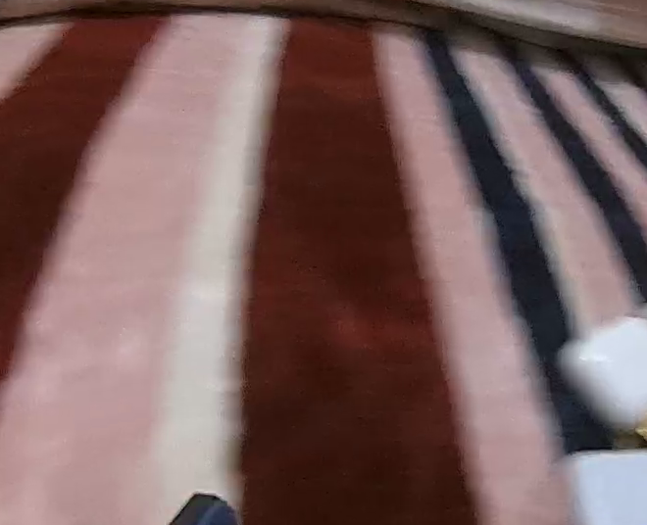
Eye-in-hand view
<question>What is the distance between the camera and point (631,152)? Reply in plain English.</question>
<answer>The camera is separated from point (631,152) by 0.369 meters.</answer>
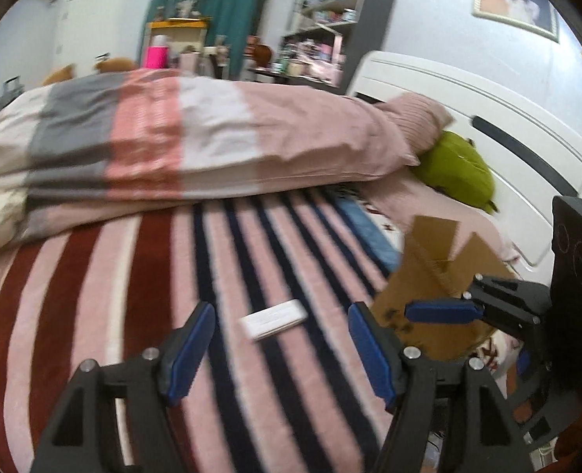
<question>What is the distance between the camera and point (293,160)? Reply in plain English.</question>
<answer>The camera is separated from point (293,160) by 0.510 meters.</answer>
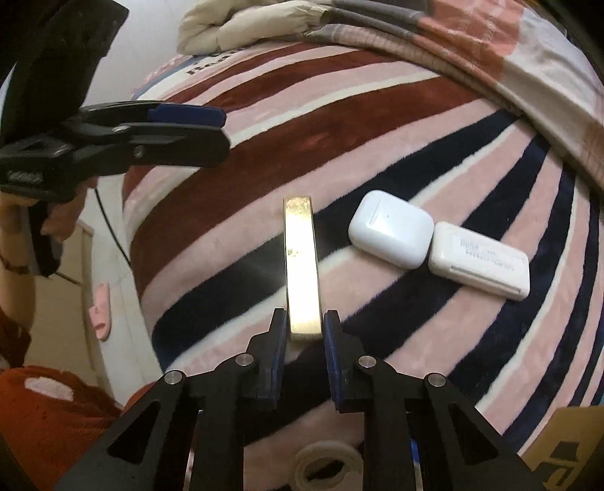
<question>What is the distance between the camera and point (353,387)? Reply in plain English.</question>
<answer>The camera is separated from point (353,387) by 0.067 meters.</answer>
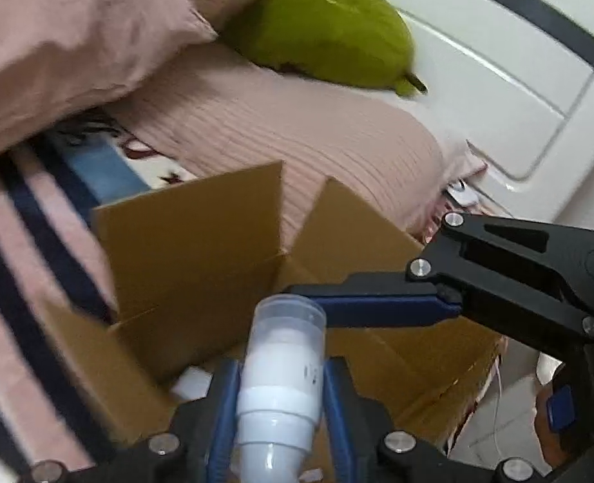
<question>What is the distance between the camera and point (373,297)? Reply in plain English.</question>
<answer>The camera is separated from point (373,297) by 0.117 meters.</answer>
